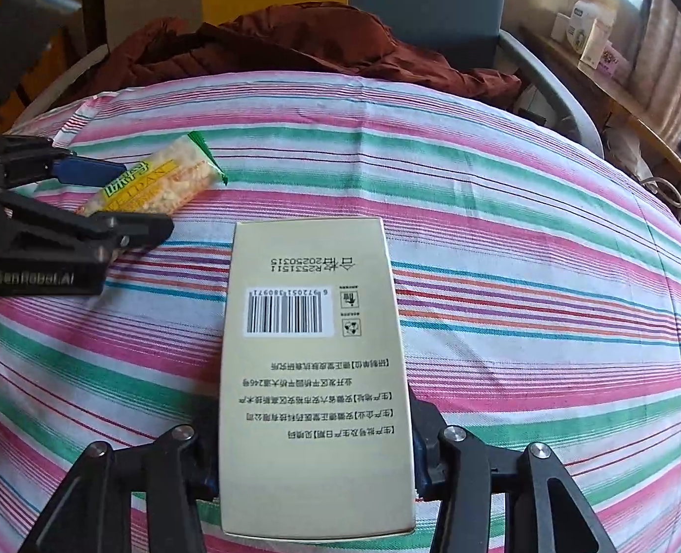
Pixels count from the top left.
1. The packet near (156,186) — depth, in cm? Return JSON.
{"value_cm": 14.3}
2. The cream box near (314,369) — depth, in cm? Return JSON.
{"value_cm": 7.4}
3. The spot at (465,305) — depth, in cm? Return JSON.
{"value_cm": 14.2}
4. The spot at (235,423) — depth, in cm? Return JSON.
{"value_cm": 6.5}
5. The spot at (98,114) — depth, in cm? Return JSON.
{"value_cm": 22.0}
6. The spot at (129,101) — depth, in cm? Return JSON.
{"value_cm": 22.7}
